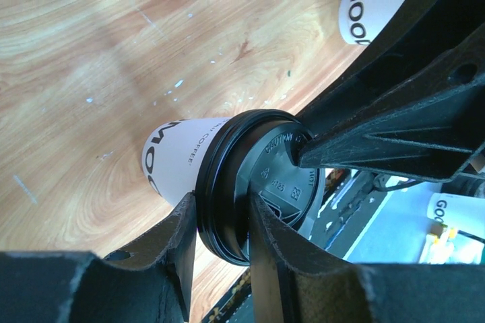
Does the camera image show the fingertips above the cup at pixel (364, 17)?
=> no
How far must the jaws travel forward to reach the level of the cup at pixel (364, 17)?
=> 247 mm
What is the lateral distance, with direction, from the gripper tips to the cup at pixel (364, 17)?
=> 153 mm right
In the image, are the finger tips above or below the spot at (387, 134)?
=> below
